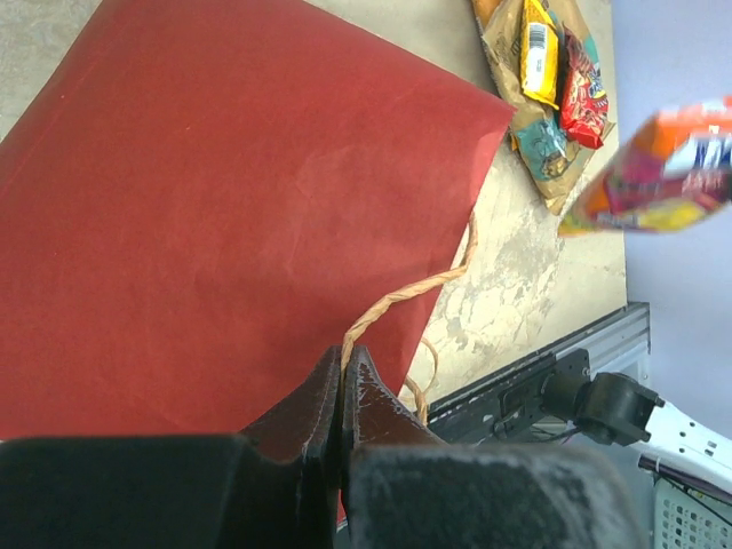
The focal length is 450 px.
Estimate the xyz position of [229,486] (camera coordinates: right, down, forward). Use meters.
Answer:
(-0.011, 0.016, 0.034)

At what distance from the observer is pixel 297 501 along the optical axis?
5.0cm

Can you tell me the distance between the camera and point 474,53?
1.791 feet

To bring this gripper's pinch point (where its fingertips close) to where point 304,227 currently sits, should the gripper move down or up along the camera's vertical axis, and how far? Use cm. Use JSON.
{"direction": "up", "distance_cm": 4.4}

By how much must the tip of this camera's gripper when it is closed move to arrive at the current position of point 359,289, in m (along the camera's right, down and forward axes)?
(0.004, -0.021, 0.020)

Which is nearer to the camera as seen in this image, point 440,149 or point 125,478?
point 125,478

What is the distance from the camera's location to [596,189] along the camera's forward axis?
330 millimetres

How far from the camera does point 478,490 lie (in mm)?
31

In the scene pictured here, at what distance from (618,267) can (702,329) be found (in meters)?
0.172

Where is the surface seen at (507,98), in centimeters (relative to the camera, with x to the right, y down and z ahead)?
(15.6, -20.7, 50.9)

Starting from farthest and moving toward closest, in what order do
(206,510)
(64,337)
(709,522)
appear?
(709,522) > (64,337) > (206,510)

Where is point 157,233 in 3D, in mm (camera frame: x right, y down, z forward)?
(-80, -17, 166)

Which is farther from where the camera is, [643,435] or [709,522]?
[709,522]

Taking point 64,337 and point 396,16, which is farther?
point 396,16

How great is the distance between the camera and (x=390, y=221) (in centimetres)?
17.1

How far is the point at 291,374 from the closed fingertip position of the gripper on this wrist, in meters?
0.030

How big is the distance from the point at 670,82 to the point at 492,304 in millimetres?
467

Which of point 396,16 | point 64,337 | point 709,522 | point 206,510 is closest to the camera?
point 206,510

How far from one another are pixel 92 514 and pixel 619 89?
91.1 cm

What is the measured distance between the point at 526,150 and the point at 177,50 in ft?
1.591

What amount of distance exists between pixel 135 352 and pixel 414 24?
18.80 inches

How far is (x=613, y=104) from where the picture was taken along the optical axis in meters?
0.724

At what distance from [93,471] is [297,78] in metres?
0.175

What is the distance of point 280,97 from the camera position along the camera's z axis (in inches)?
6.96

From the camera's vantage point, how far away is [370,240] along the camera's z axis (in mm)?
171

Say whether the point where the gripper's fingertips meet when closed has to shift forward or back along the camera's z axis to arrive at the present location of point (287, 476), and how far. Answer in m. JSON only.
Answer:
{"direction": "back", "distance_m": 0.104}

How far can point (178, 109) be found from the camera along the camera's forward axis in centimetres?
17.3
